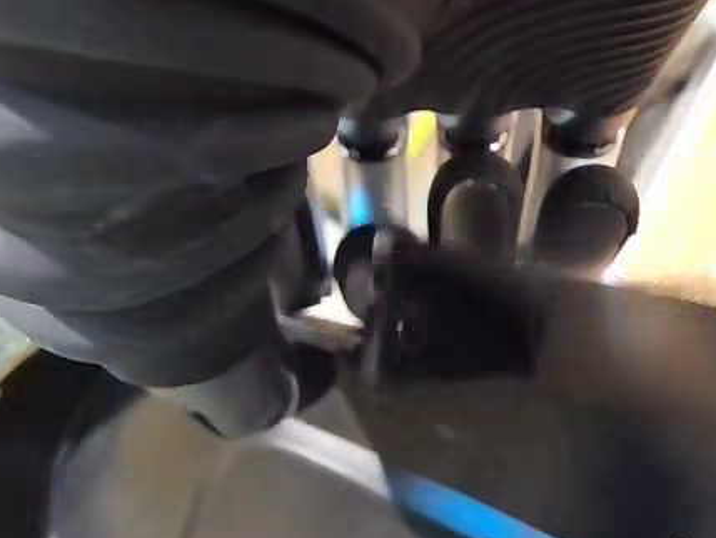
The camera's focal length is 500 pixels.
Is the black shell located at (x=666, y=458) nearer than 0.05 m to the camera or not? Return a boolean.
false
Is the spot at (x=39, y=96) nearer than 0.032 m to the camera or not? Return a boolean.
false
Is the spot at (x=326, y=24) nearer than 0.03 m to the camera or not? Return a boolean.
false
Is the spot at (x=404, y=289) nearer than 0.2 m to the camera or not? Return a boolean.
true
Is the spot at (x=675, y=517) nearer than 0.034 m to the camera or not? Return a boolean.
false
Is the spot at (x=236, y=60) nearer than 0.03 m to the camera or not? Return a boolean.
false
